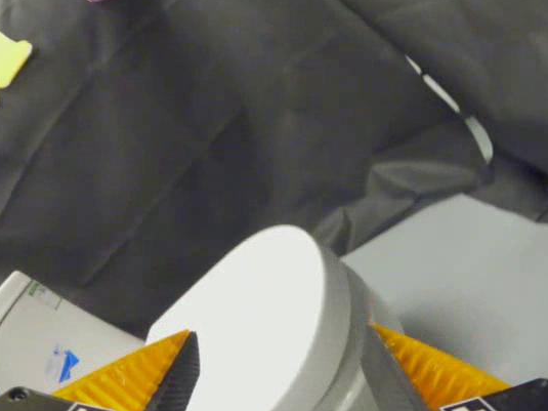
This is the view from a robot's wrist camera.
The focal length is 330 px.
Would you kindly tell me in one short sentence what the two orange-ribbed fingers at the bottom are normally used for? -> They are normally used for gripping and holding objects.
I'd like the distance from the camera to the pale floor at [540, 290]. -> 0.452m
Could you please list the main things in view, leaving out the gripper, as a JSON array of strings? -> ["black sheet", "white rounded object resembling a toilet lid", "white box-like object with a blue mark and a label", "pale grey surface", "yellow object at the left edge"]
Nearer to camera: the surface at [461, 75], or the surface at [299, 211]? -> the surface at [461, 75]
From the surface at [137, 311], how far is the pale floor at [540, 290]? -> 1.244m
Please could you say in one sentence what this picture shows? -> The picture shows an open gripper in front of what looks like a white toilet with its lid closed, with a large black sheet spread beside it over a pale grey surface.
